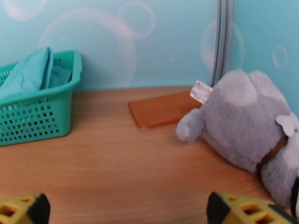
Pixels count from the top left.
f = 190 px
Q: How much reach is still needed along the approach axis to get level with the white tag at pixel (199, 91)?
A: 0.176 metres
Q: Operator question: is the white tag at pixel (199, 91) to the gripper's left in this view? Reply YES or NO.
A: NO
